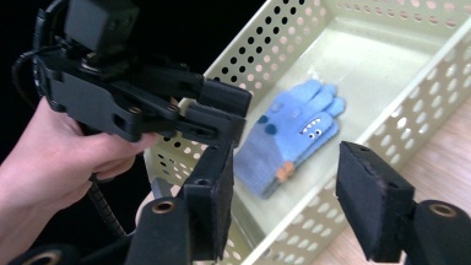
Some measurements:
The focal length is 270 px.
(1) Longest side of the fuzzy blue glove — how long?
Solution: 137 mm.
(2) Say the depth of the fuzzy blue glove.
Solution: 267 mm.
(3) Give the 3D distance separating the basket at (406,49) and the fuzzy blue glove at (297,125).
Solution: 128 mm.
